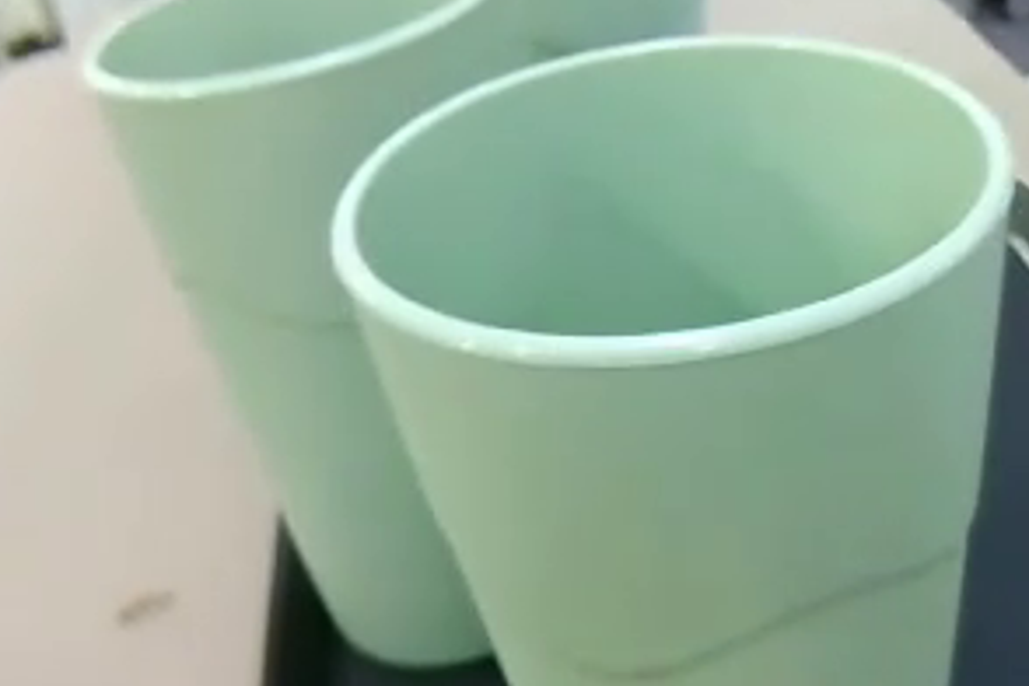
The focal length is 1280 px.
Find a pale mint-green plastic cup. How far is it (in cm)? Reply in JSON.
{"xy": [677, 285], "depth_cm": 21.0}
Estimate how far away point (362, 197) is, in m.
0.165
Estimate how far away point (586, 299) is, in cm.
20.6
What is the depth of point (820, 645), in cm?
16.2
